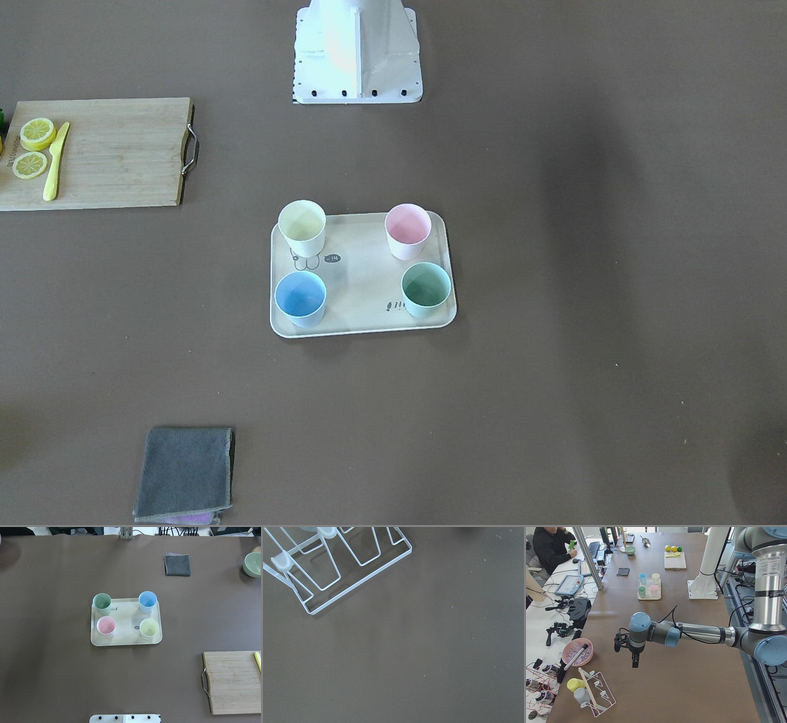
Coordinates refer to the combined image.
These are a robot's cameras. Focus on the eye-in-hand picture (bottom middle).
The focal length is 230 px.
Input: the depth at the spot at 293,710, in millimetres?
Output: 393 millimetres
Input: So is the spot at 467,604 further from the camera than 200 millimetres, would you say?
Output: Yep
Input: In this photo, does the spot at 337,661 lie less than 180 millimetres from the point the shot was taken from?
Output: Nope
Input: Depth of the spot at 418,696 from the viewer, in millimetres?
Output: 390 millimetres
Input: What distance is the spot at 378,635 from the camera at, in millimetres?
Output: 408 millimetres
